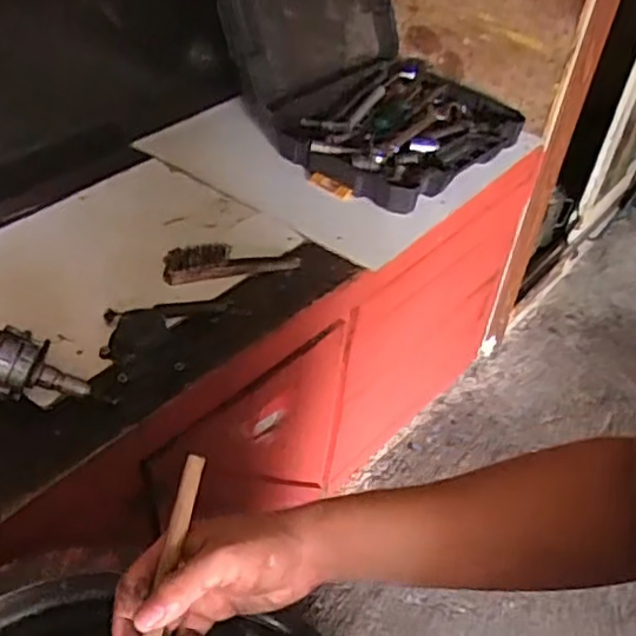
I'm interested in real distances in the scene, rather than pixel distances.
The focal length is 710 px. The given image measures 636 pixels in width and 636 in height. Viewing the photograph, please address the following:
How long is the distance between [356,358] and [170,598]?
1.02m

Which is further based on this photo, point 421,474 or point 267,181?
point 421,474

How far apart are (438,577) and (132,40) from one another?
48.47 inches

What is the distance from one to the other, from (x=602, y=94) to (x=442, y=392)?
0.83 m

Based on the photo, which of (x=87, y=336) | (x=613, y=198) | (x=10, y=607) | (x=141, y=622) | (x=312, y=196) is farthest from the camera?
(x=613, y=198)

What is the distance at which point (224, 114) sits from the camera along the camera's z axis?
4.685 feet

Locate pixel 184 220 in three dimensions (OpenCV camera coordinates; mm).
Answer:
(-222, -154, 1195)

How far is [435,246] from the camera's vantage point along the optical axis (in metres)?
1.32

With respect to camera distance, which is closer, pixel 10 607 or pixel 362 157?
pixel 10 607

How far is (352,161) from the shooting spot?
51.22 inches

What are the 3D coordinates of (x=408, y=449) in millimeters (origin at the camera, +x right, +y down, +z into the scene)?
(216, 321, 1683)

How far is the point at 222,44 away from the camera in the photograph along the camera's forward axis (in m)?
1.45

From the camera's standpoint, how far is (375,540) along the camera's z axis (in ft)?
1.37

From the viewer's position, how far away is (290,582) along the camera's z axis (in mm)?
412

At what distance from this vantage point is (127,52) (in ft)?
4.60

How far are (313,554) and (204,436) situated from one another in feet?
2.04

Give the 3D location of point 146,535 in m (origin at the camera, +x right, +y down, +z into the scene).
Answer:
(-0.238, 0.303, 0.943)

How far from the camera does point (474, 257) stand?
154.3 centimetres

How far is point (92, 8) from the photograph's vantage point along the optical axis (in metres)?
1.17

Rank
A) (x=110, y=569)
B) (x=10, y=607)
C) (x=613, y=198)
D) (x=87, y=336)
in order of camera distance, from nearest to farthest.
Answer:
(x=10, y=607), (x=110, y=569), (x=87, y=336), (x=613, y=198)

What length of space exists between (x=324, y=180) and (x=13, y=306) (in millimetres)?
577

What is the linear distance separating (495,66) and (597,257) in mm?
1074
